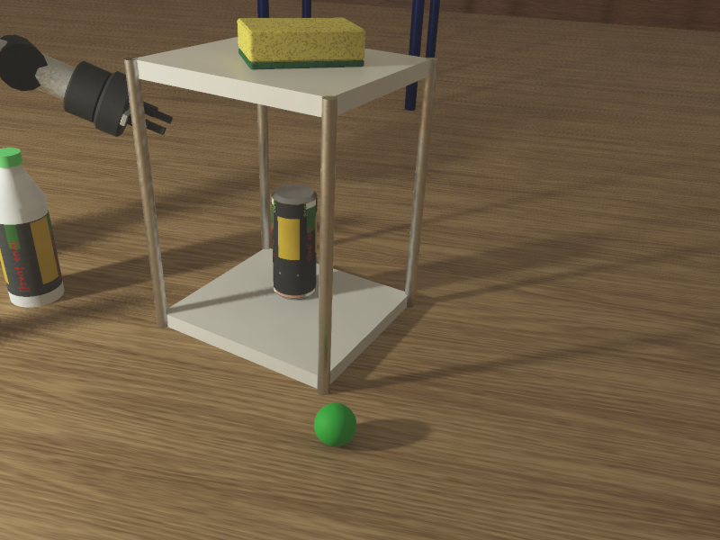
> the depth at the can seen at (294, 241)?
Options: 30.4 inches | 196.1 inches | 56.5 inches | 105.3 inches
30.4 inches
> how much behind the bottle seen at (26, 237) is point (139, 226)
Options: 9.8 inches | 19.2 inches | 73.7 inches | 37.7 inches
9.8 inches
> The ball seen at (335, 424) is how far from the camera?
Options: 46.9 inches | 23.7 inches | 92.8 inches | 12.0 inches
23.7 inches
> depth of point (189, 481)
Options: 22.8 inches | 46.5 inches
22.8 inches
